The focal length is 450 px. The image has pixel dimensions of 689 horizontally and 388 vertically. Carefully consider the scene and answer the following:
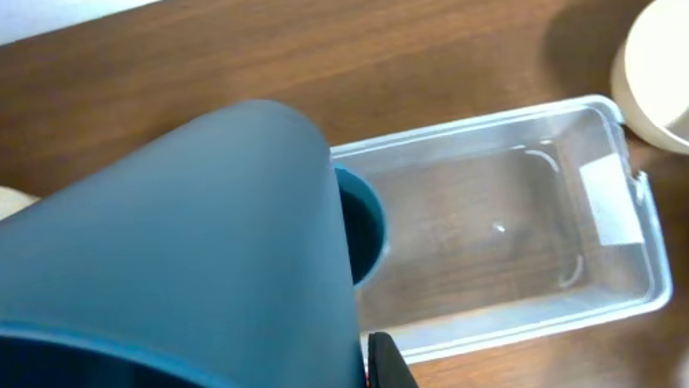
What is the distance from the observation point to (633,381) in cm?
42.5

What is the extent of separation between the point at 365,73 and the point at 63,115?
345 millimetres

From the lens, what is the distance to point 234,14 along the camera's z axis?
52.1 centimetres

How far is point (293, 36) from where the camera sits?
511 millimetres

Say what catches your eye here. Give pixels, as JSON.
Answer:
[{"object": "dark blue cup", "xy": [187, 253]}, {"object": "clear plastic container", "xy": [516, 226]}]

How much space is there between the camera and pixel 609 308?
353mm

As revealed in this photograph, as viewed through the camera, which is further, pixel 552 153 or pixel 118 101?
pixel 118 101

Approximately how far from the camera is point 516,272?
0.450 metres

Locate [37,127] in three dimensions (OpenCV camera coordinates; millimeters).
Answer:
(-345, -75, 515)

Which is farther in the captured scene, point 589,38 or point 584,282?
point 589,38

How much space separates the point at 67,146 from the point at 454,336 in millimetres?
466

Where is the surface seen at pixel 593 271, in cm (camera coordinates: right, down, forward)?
(25.7, 7.9, 44.0)

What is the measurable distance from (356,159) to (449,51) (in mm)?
200

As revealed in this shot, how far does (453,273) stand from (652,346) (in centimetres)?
21.3

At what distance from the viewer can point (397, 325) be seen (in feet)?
1.478

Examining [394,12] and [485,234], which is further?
[394,12]

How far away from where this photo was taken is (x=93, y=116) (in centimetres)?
51.2

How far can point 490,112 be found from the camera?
0.480 metres
